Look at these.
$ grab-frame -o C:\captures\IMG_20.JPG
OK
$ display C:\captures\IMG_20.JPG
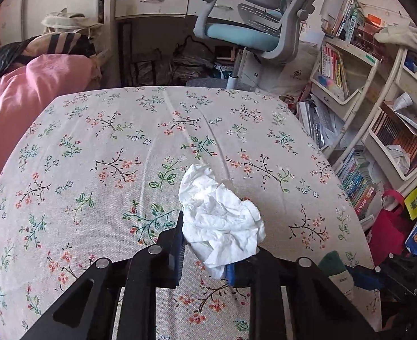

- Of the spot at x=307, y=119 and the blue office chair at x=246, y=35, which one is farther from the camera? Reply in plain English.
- The spot at x=307, y=119 is the farther one.
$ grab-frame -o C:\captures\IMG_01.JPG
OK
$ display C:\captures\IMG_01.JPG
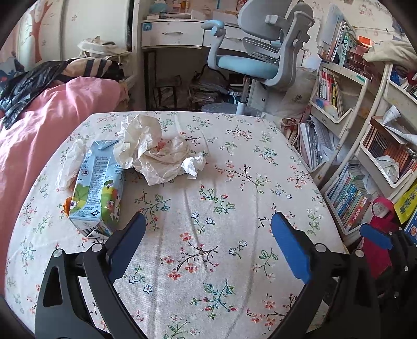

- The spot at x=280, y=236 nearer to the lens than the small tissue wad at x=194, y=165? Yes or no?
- yes
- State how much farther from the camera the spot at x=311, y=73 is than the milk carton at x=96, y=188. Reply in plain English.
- About 0.483 meters.
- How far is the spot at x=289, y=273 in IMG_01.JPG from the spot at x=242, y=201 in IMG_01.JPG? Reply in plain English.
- It's about 0.109 meters.
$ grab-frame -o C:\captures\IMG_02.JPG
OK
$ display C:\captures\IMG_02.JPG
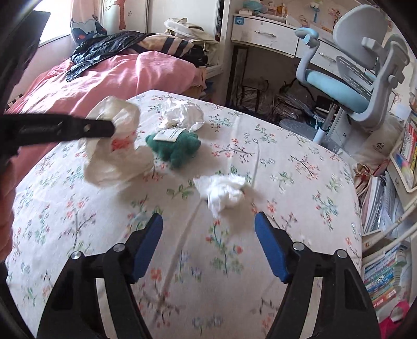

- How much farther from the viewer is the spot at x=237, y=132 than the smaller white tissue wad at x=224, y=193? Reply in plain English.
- Estimated 0.101 meters.
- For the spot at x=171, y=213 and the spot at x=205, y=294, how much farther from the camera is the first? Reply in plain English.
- Roughly 0.047 meters.
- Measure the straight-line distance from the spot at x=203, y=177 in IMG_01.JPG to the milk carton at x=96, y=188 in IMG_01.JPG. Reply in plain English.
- Close to 0.143 meters.
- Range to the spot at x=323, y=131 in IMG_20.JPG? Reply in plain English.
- Around 0.696 meters.
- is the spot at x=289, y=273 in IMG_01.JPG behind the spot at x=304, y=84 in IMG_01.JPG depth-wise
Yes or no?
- no
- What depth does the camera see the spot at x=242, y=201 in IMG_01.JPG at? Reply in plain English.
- It's roughly 0.201 meters from the lens.
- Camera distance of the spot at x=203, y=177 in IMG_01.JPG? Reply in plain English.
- 0.226 meters, roughly.
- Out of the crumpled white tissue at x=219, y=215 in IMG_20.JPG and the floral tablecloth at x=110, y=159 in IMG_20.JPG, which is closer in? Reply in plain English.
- The crumpled white tissue is closest.
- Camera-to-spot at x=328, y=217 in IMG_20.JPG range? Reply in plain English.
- It's roughly 0.162 meters from the lens.
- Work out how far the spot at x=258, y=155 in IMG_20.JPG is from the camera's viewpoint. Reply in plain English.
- Maybe 0.209 meters.
